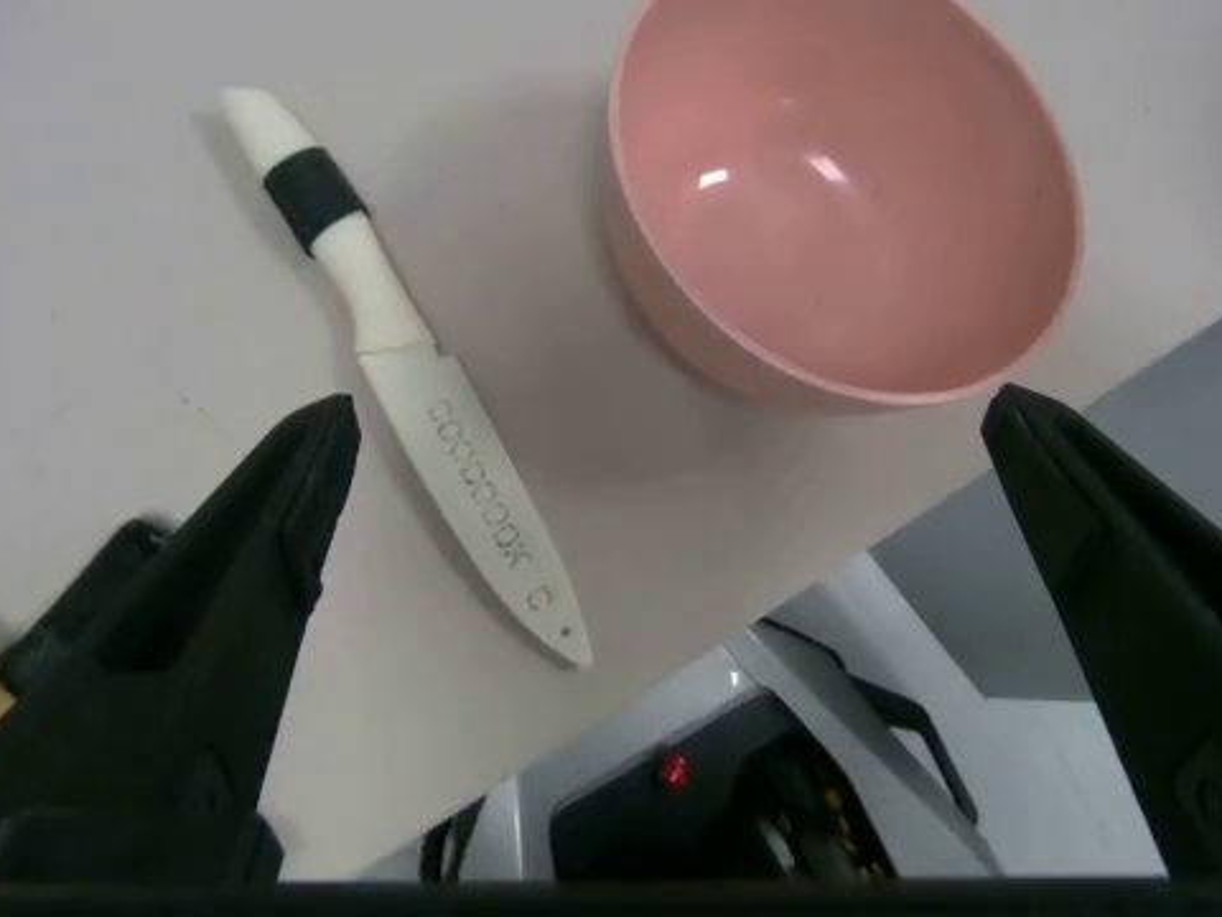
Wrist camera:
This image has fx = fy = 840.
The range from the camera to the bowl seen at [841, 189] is 30.7 centimetres.
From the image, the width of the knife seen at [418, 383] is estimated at 2.7 centimetres.
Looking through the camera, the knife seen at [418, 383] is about 26.5 centimetres away.
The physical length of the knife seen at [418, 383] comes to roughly 20.7 centimetres.
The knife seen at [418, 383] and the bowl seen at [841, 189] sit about 16.8 centimetres from each other.
